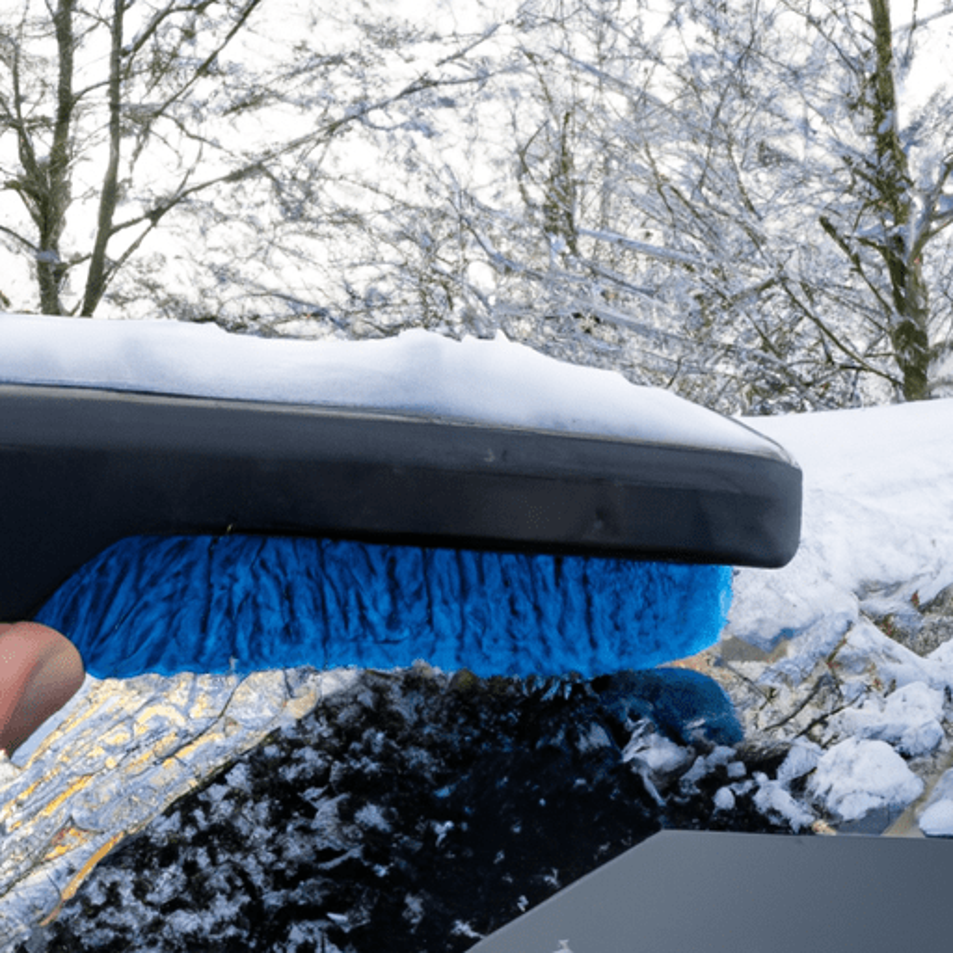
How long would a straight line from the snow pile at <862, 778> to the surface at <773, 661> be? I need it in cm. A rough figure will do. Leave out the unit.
13
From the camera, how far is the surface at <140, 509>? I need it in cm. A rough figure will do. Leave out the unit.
64
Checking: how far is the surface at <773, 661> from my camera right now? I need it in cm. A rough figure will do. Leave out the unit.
83
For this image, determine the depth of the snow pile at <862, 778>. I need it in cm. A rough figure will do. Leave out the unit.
73
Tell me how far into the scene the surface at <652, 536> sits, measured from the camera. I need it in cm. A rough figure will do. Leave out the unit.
69
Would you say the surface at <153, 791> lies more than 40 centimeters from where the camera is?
yep
